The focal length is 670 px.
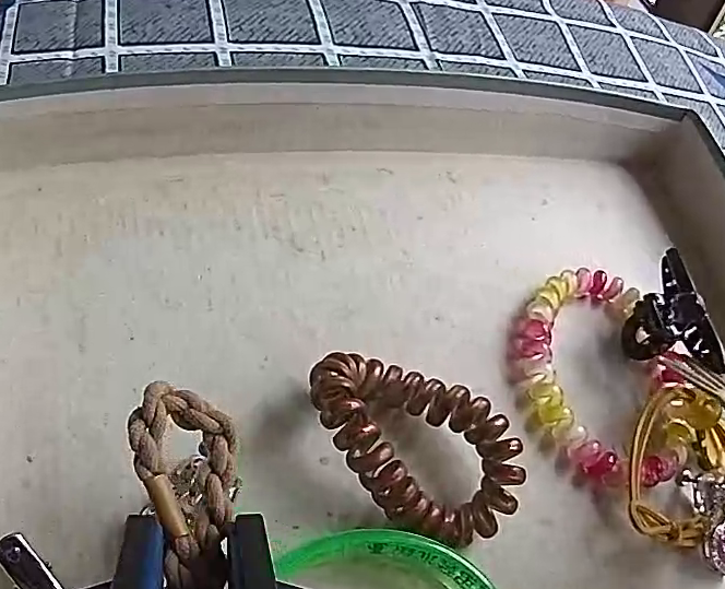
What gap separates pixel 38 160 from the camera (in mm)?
196

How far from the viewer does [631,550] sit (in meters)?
0.177

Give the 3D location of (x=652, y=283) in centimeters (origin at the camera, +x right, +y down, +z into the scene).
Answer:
(10.9, -0.6, 23.5)

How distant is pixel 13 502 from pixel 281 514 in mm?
67

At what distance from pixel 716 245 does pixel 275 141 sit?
173 millimetres

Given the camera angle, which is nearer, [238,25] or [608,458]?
[608,458]

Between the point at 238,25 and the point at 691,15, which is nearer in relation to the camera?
the point at 238,25

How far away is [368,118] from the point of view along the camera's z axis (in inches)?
8.72

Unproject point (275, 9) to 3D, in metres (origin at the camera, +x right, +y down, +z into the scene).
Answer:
(-0.032, -0.122, 0.270)

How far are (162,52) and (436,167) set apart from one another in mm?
113

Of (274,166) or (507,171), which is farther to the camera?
(507,171)

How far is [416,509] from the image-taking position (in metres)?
0.155

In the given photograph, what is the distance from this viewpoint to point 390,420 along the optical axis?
0.179 metres

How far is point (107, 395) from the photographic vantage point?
0.165 m

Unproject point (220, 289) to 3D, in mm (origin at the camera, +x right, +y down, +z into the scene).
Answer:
(-40, -2, 190)

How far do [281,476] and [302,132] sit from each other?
0.114 meters

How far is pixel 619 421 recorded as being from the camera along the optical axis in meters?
0.198

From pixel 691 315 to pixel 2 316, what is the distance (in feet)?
0.678

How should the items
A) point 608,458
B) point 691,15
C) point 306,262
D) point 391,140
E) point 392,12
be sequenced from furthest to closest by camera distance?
1. point 691,15
2. point 392,12
3. point 391,140
4. point 306,262
5. point 608,458

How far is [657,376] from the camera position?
0.208m

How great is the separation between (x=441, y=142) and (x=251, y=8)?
10.3 cm

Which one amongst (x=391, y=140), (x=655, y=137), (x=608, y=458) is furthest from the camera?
(x=655, y=137)

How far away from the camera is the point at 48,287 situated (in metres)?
0.178
